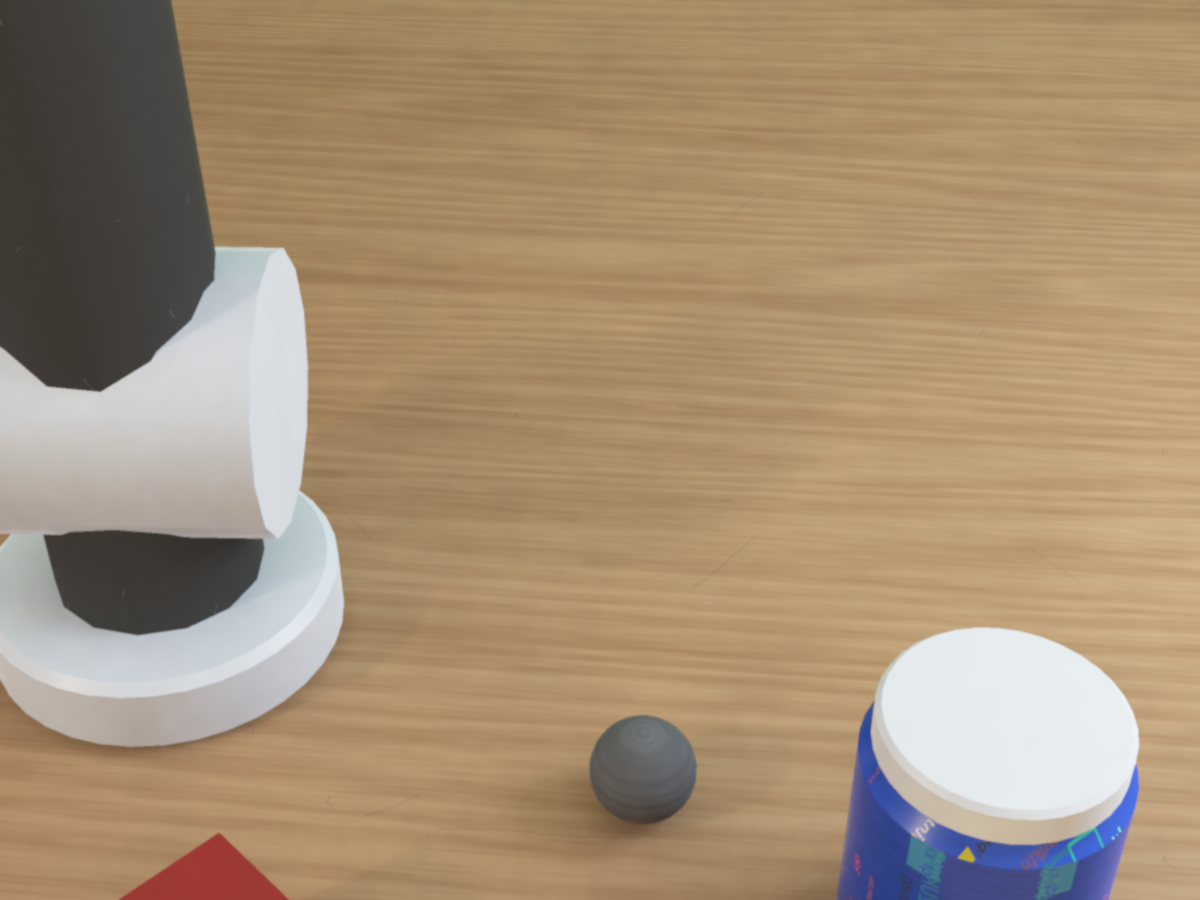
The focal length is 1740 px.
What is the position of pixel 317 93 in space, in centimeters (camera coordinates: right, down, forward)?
(-18.2, -23.0, 112.0)

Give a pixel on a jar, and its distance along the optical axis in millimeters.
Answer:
[990,775], 511 millimeters

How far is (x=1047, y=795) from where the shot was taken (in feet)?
1.657

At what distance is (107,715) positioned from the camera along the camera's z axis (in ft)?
2.174

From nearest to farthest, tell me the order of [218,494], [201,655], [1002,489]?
1. [218,494]
2. [201,655]
3. [1002,489]

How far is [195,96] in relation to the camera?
1.116 meters

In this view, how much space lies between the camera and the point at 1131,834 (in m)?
0.645

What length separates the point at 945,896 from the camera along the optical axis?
1.719ft

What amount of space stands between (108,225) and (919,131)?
2.104ft

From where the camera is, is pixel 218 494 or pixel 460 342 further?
pixel 460 342

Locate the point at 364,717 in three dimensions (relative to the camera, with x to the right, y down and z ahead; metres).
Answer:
(-0.094, 0.106, 0.690)

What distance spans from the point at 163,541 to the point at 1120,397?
0.474 metres

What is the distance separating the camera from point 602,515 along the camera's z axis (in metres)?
0.788

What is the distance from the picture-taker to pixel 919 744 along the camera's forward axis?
521mm

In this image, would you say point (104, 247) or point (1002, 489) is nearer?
point (104, 247)

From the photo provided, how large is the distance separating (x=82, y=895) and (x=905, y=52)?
0.797 metres

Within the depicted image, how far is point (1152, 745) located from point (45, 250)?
0.450 meters

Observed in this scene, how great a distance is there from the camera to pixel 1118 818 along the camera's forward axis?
521 millimetres
